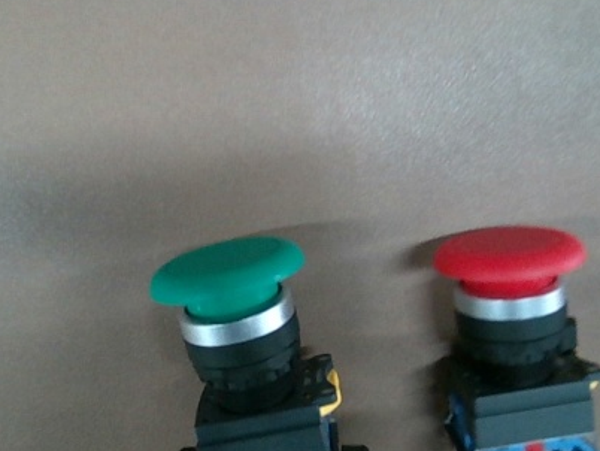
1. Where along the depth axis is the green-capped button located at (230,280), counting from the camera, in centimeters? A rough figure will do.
~14 cm.
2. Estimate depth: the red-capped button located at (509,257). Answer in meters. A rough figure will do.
~0.15 m.
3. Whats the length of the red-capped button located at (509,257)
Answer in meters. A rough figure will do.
~0.04 m.
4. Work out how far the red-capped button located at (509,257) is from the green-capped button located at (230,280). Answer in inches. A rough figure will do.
~3 in.
